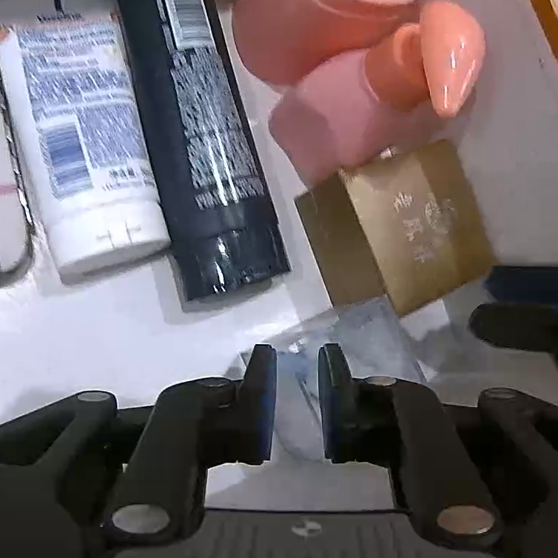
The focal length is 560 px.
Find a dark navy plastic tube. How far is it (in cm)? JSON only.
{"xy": [200, 133], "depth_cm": 18.8}
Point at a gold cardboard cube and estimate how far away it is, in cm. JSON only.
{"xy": [399, 222], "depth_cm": 20.2}
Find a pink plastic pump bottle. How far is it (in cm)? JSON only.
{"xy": [348, 111], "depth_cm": 19.5}
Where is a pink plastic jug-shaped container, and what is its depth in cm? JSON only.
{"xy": [303, 7], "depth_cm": 19.1}
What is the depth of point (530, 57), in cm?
18.0
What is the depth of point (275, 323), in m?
0.217
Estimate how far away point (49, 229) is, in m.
0.168
